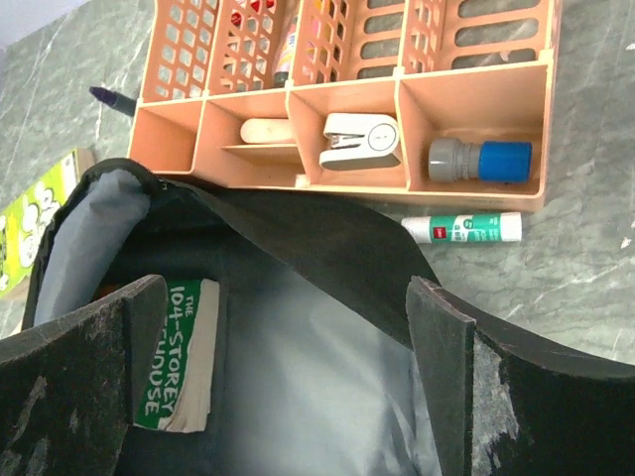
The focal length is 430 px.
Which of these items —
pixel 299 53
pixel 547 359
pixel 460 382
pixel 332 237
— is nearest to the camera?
pixel 547 359

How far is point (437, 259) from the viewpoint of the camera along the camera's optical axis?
0.33m

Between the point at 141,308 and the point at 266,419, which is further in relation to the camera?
the point at 266,419

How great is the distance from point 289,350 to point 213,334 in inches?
3.05

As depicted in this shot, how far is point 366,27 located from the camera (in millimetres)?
381

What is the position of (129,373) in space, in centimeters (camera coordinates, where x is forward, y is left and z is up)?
(12.0, 5.4, -3.8)

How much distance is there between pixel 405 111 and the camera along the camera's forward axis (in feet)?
0.91

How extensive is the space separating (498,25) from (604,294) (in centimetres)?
20.8

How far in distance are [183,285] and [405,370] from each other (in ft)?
0.70

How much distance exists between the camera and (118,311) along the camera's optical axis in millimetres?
115

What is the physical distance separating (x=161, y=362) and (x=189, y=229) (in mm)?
122

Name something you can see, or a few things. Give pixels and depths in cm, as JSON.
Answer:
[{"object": "green-spined book", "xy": [176, 358], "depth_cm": 36.8}, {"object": "glue stick", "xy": [463, 228], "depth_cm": 30.2}, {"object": "orange organiser", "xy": [469, 104], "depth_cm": 28.6}]

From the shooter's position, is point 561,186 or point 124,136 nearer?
point 561,186

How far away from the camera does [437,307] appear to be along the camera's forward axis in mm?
115

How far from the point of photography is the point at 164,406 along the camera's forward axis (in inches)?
13.91

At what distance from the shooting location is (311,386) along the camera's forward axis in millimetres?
332

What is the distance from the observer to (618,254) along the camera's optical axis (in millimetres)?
274

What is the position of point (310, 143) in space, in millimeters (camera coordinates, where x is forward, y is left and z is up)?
(329, 6, 72)
